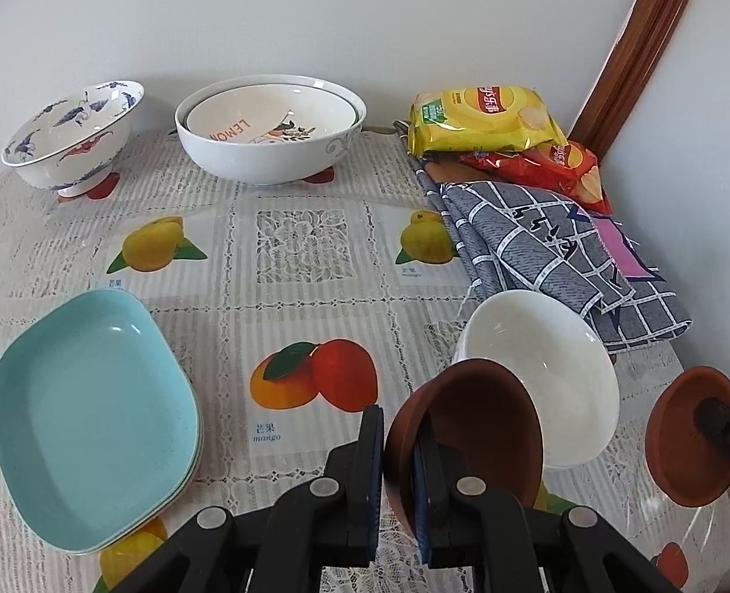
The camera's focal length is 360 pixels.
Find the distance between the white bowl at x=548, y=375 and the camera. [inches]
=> 9.2 in.
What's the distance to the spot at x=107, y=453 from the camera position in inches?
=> 6.5 in.
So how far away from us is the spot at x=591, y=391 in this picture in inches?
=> 8.3 in.
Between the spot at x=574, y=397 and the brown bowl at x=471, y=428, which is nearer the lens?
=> The brown bowl at x=471, y=428.
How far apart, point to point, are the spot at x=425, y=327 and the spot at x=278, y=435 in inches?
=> 5.3 in.
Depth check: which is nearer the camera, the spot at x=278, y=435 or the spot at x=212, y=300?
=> The spot at x=278, y=435.
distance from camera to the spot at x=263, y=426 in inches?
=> 8.1 in.
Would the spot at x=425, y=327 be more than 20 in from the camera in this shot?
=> No.
